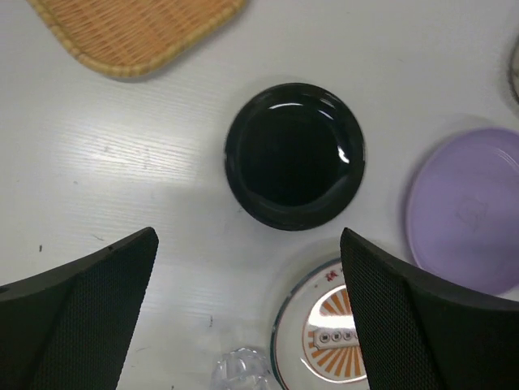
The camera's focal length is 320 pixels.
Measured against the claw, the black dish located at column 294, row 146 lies right.
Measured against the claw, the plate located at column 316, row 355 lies right.
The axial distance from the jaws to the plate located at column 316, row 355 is 1 centimeter.
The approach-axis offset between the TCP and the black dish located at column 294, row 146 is 17 centimeters.
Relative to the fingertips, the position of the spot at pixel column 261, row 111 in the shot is higher.
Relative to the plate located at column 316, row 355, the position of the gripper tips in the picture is higher.
